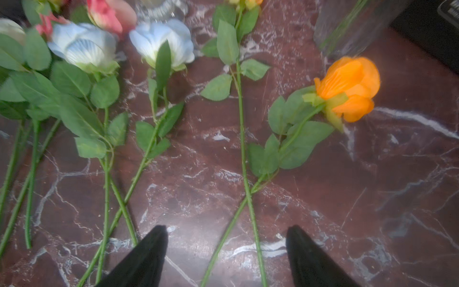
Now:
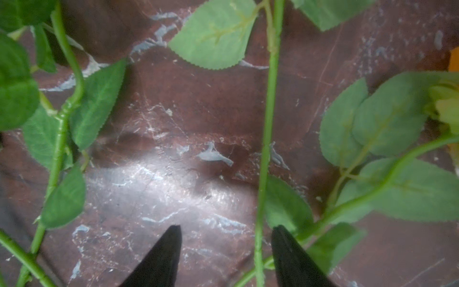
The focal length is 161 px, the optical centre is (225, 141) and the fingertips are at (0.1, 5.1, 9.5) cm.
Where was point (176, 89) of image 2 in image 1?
[203, 110]
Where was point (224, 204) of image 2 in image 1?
[227, 163]
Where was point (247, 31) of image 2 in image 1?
[229, 85]
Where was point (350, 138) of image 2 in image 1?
[283, 120]
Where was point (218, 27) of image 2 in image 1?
[218, 85]
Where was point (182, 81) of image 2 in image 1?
[205, 106]
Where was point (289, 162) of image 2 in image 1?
[256, 136]
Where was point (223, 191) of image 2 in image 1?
[226, 155]
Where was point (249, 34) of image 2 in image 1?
[230, 86]
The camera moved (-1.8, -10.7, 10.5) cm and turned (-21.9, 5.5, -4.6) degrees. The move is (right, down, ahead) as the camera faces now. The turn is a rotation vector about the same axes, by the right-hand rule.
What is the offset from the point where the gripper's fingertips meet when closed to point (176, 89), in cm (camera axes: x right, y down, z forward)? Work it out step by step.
Match in image 1: (203, 110)
Lens distortion: small
Without the rotation = (203, 110) rotated by (21.9, -5.5, 4.6) degrees = (187, 33)
Parallax in y = 33 - 89 = -56 px
Pixels from centre = 33 - 141 = -108 px
Depth = (focal length * move down - pixels from centre * move ahead) / parallax = (161 * (-10.7) - (-108) * 10.5) / (-56) = (-1722.7 - (-1134)) / (-56) = -588.7 / (-56) = 10.5 cm
Right of the camera ~ -3.2 cm
Down from the camera ~ -3.2 cm
From the fingertips = (right, down, depth) - fingertips = (-3.2, -3.2, 10.5) - (0.1, 5.1, 9.5) = (-3.3, -8.3, 1.0) cm
Between the fingers? no
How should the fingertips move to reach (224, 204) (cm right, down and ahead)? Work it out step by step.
Match in image 1: (227, 163)
Lens distortion: small
Without the rotation = (227, 163) rotated by (21.9, -5.5, 4.6) degrees = (212, 100)
Parallax in y = 100 - 204 = -104 px
Pixels from centre = 100 - 141 = -41 px
Depth = (focal length * move down - pixels from centre * move ahead) / parallax = (161 * (-10.7) - (-41) * 10.5) / (-104) = (-1722.7 - (-430.5)) / (-104) = -1292.2 / (-104) = 12.4 cm
Right of the camera ~ -0.1 cm
Down from the camera ~ 4.5 cm
From the fingertips = (right, down, depth) - fingertips = (-0.1, 4.5, 12.4) - (0.1, 5.1, 9.5) = (-0.2, -0.6, 2.9) cm
Between the fingers? no
